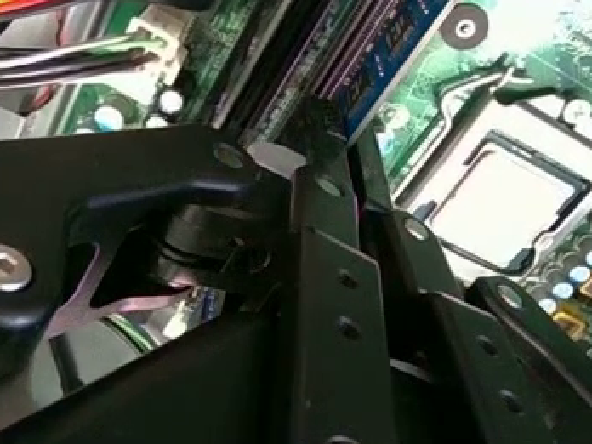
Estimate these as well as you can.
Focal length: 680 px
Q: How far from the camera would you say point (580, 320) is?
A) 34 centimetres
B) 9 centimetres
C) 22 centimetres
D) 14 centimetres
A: C
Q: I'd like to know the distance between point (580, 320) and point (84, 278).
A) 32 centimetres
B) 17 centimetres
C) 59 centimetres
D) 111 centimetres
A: B
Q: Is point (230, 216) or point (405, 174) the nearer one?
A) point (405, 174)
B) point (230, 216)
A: B
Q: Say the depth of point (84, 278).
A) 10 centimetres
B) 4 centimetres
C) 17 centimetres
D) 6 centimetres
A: A
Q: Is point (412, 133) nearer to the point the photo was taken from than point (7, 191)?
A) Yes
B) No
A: B
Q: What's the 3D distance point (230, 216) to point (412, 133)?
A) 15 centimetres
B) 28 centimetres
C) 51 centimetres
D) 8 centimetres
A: D
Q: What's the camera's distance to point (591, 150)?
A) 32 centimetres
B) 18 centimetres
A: B
